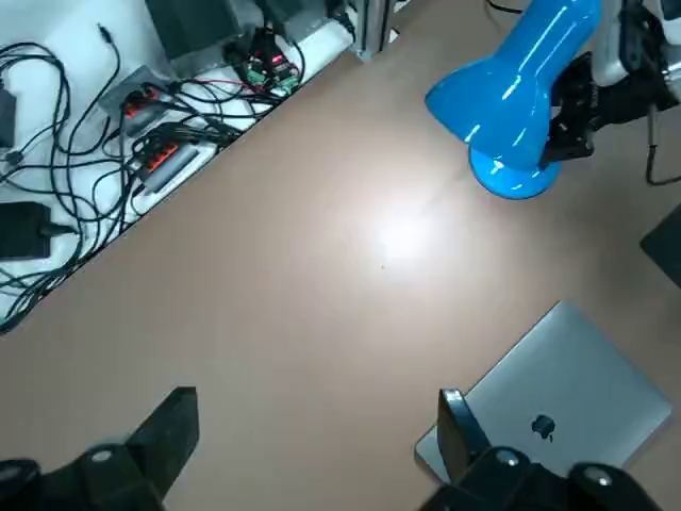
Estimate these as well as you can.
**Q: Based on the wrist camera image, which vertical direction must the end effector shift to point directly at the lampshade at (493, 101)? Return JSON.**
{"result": "up"}

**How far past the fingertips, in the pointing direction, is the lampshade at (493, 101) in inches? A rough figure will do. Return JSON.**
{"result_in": 7}

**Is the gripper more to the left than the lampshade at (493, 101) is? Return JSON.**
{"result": true}

